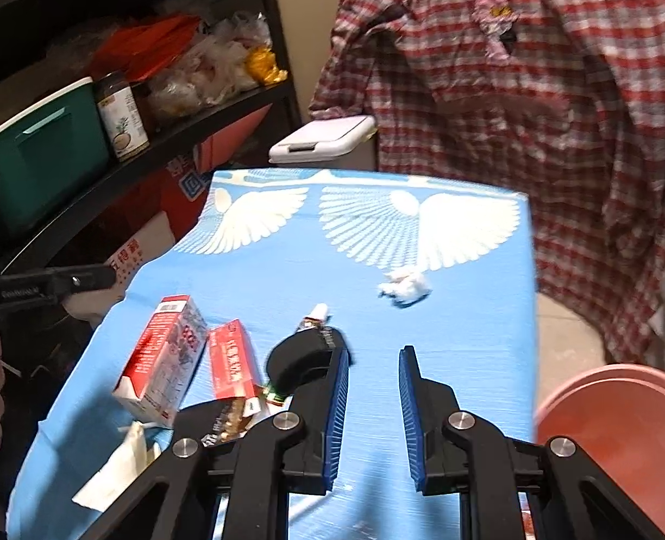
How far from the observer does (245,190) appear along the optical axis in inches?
20.84

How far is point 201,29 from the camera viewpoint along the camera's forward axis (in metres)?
0.688

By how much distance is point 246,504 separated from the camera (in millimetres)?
51

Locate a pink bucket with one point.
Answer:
(639, 453)

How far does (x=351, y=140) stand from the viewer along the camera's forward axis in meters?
0.653

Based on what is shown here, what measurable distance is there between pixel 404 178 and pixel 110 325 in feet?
1.464

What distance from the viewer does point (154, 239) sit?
563 mm

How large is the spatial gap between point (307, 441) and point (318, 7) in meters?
0.885

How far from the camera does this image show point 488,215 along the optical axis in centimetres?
37.8

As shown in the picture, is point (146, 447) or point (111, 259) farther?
point (111, 259)

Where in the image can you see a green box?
(46, 149)

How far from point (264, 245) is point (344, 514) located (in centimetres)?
33.2

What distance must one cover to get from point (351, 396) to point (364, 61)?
72.4 cm

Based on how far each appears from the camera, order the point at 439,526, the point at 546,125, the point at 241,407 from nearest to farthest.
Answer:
the point at 439,526 < the point at 241,407 < the point at 546,125

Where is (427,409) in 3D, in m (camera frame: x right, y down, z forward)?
(0.025, 0.038, 0.084)

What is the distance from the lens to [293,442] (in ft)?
0.239

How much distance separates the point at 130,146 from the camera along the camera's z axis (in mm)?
449

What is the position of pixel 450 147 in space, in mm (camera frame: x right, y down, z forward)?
(272, -294, 720)

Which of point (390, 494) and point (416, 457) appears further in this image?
point (390, 494)
